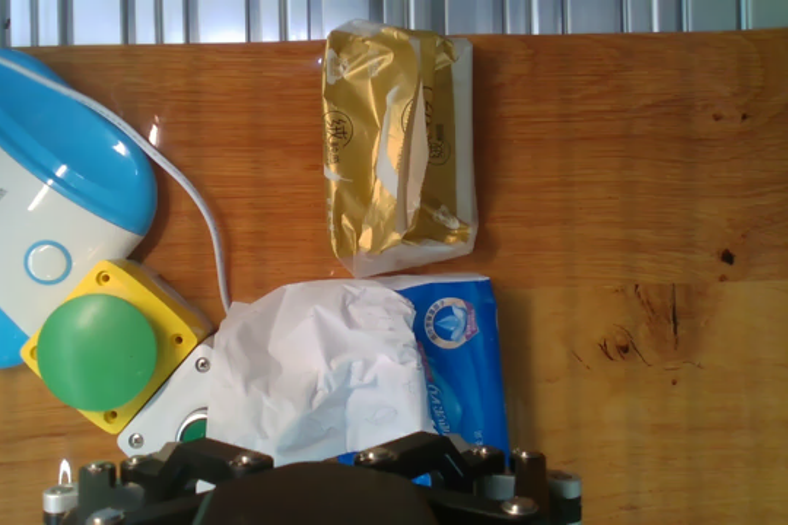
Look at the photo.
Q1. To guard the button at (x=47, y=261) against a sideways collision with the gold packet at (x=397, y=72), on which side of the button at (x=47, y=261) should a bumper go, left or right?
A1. right

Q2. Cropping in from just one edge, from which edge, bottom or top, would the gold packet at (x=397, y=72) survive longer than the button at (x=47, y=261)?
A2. bottom

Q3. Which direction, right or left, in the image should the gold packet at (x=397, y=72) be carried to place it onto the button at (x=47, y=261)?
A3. left

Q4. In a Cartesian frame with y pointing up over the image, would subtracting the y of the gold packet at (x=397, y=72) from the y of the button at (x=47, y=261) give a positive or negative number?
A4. negative

